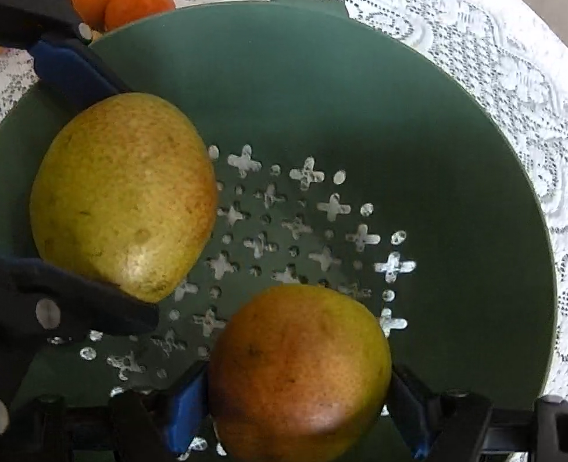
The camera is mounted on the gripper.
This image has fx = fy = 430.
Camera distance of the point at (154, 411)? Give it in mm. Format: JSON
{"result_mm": 97}
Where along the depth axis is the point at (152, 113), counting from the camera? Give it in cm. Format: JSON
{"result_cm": 12.0}
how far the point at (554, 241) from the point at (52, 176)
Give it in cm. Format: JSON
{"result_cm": 26.4}
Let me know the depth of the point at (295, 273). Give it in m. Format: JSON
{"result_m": 0.201}
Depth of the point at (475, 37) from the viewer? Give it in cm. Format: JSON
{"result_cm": 30.6}
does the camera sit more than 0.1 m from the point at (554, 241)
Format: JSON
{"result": true}
